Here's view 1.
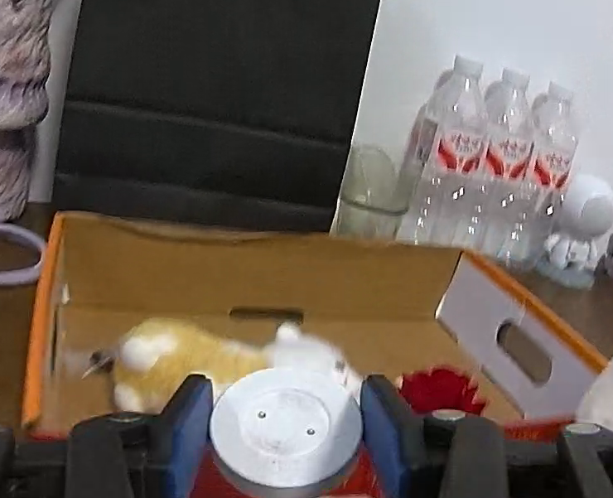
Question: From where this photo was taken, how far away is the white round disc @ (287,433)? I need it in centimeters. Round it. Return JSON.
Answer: {"answer_cm": 13}

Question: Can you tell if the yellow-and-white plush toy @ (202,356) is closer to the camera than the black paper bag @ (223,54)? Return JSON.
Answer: {"answer": true}

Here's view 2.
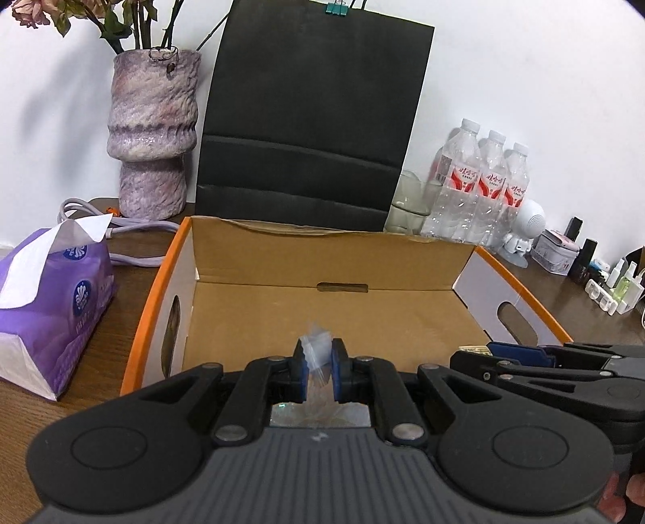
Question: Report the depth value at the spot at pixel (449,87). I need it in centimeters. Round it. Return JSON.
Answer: {"answer_cm": 40}

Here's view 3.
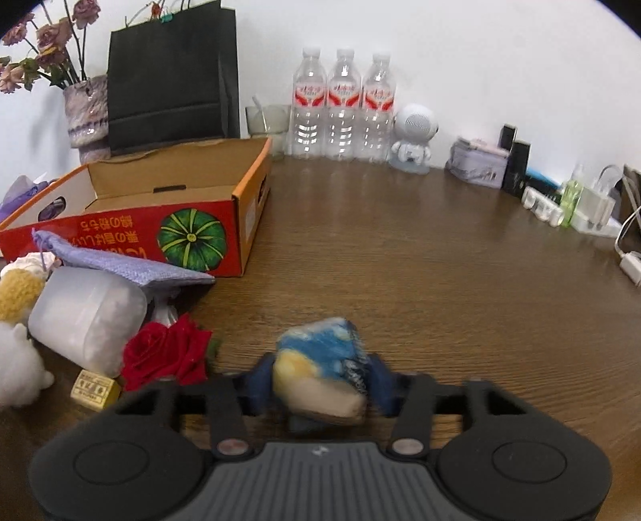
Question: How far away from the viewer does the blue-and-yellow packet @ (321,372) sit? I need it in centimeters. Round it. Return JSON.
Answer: {"answer_cm": 12}

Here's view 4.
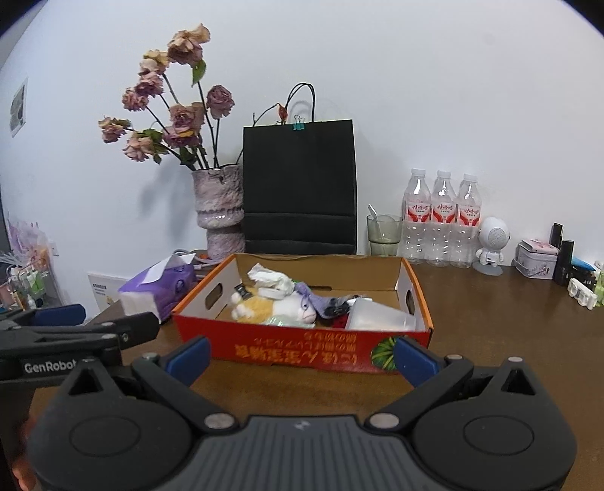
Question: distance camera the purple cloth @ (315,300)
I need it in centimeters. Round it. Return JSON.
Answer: {"answer_cm": 41}

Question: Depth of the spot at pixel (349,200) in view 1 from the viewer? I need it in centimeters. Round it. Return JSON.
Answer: {"answer_cm": 63}

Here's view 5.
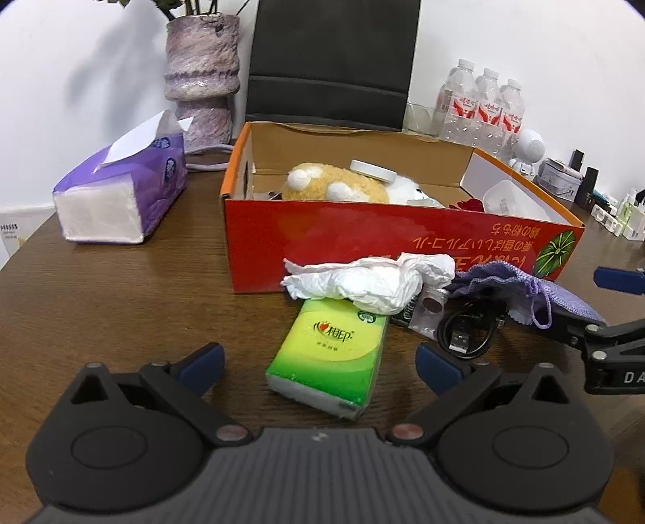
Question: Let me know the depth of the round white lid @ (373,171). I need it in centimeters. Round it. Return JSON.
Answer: {"answer_cm": 24}

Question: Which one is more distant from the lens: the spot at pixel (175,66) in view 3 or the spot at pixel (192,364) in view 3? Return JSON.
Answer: {"answer": "spot at pixel (175,66) in view 3"}

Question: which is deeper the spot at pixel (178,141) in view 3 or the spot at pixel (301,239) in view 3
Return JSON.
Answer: {"answer": "spot at pixel (178,141) in view 3"}

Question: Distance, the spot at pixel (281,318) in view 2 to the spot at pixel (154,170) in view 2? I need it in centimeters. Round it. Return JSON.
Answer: {"answer_cm": 26}

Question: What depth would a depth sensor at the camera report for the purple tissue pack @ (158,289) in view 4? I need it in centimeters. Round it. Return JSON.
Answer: {"answer_cm": 42}

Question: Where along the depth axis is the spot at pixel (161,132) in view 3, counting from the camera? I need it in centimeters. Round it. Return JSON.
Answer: {"answer_cm": 43}

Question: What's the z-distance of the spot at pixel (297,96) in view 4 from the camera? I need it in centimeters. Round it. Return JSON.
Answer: {"answer_cm": 59}

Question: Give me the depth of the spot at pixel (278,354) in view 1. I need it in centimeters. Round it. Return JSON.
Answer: {"answer_cm": 33}

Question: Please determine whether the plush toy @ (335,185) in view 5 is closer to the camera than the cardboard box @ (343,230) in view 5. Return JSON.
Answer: {"answer": false}

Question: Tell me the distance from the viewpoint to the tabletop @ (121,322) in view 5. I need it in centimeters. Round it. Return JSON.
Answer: {"answer_cm": 16}

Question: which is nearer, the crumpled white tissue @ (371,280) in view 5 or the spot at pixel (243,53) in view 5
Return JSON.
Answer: {"answer": "crumpled white tissue @ (371,280) in view 5"}

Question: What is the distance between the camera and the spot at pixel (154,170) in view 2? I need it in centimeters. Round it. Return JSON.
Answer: {"answer_cm": 34}

